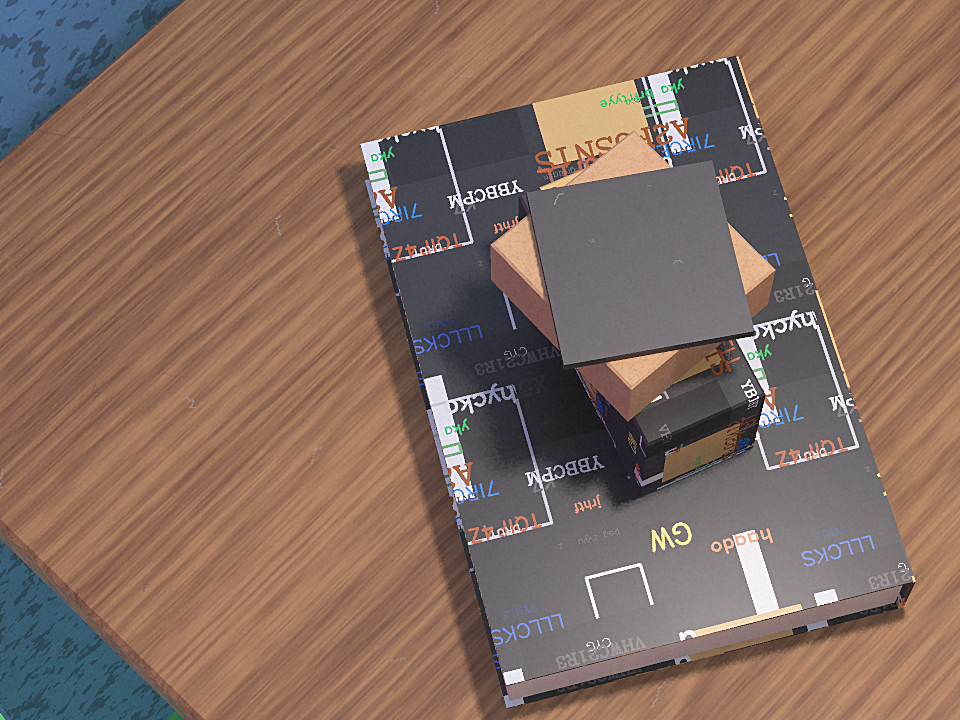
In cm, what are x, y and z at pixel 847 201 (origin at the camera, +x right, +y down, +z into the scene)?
(12.7, -5.5, 89.0)

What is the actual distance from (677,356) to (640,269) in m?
0.028

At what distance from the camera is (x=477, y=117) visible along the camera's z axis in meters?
0.872

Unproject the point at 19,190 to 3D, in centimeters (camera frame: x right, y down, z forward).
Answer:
(-16.1, -5.9, 89.6)

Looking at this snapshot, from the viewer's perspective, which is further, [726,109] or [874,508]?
[726,109]

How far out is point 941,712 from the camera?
821 millimetres

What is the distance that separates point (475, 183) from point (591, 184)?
0.096 meters

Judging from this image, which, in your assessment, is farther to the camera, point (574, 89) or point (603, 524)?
point (574, 89)

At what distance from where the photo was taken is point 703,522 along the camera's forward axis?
0.816 m

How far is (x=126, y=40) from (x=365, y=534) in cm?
30.4

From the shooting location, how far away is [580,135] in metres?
0.869

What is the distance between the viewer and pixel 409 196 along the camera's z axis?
86.1cm

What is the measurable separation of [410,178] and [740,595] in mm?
180

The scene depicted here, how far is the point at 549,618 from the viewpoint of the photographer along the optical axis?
80.5 centimetres

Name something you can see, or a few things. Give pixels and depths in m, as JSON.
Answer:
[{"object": "book", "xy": [546, 448], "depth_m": 0.826}]

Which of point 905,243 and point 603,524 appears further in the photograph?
point 905,243

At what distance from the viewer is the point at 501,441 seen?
32.58 inches

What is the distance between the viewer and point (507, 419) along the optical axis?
0.830m
